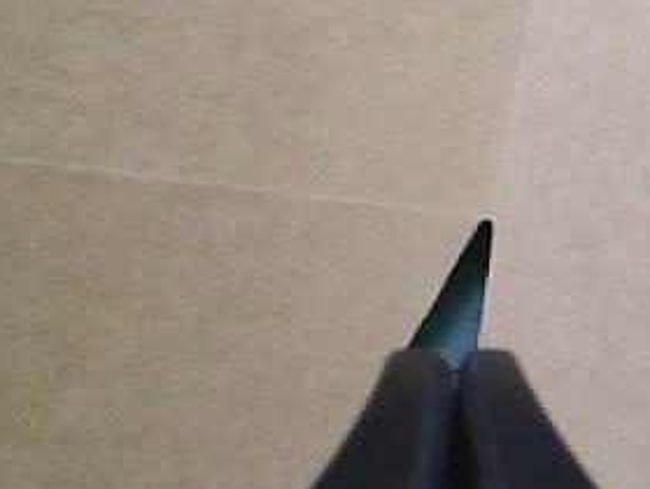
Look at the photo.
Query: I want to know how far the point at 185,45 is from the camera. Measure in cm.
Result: 32 cm.
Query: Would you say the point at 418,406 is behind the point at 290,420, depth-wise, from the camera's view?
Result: No.
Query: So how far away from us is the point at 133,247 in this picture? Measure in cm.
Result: 28 cm.
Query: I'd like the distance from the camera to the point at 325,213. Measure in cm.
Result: 29 cm.
